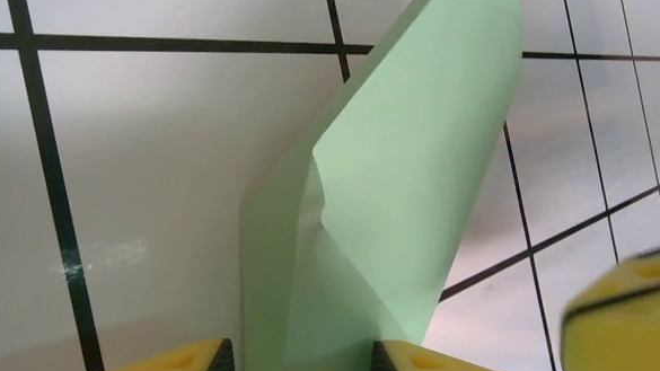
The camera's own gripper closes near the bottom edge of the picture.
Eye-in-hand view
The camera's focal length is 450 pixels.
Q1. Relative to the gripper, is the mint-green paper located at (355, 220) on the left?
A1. No

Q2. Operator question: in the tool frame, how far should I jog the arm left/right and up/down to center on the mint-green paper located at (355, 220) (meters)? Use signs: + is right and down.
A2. 0.011, -0.027

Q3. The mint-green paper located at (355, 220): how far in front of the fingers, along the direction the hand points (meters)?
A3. 0.013

